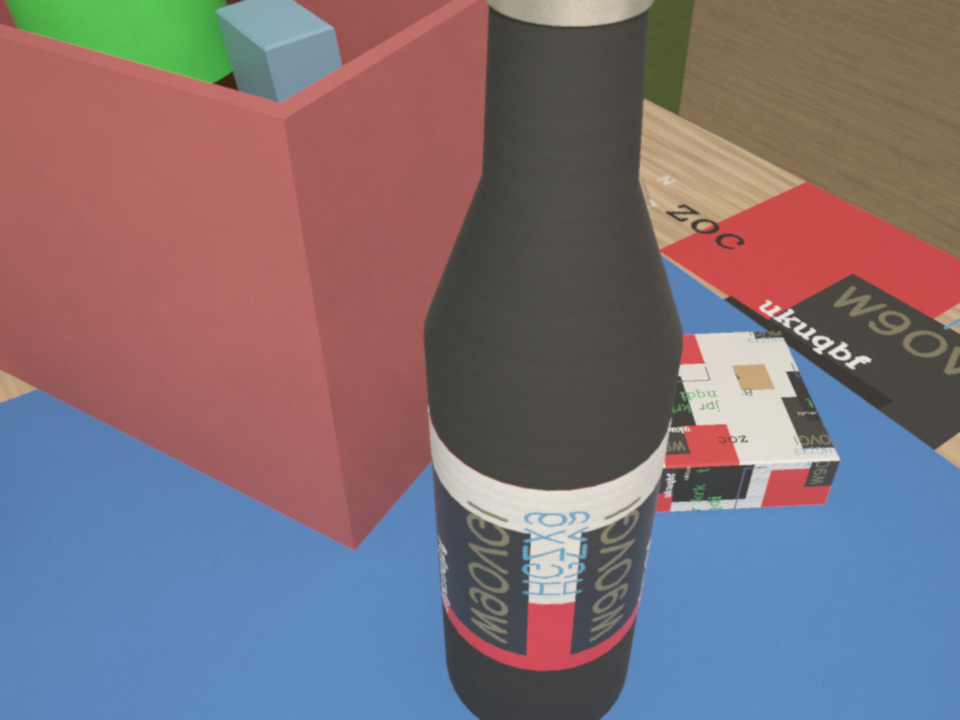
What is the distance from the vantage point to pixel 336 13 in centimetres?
44.6

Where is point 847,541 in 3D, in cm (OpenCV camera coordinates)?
(13.4, 6.6, 33.7)

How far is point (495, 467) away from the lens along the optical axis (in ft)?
0.676

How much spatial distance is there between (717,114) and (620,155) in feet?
6.595

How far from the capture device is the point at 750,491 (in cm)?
34.2

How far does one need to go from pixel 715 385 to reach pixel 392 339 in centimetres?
13.5

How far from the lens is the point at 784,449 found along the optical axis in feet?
1.103

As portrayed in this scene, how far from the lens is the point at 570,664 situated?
0.255 metres

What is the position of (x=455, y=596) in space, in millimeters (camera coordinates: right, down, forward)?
(-7, 65, 254)

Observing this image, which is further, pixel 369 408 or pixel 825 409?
pixel 825 409

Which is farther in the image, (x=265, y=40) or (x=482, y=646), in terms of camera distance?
(x=265, y=40)

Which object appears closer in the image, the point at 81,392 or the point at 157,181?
the point at 157,181

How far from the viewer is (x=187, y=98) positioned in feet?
0.785

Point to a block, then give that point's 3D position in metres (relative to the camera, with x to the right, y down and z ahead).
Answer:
[277,47], at (-0.074, -0.114, 0.337)

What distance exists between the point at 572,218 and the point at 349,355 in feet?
0.423

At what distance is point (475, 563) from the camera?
0.234m

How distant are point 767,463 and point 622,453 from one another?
0.487 ft

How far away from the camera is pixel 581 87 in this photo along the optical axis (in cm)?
16.0
